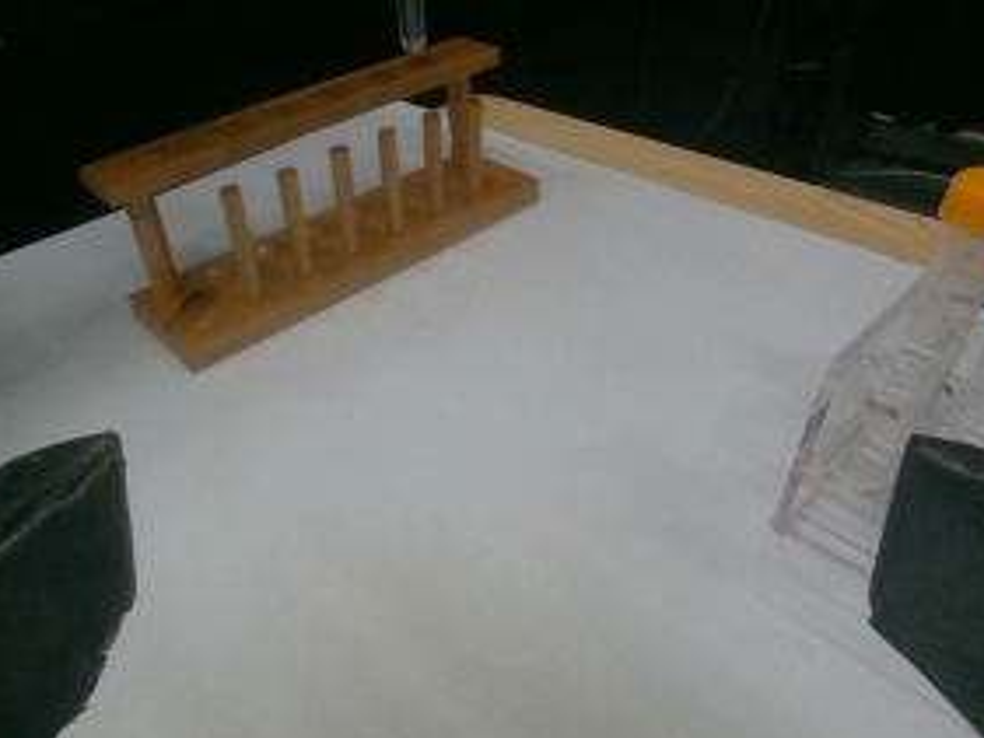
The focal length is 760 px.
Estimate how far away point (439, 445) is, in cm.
31.6
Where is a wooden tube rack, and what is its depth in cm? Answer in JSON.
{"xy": [218, 306], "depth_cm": 38.1}
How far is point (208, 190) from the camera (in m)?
0.52
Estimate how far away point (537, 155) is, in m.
0.52
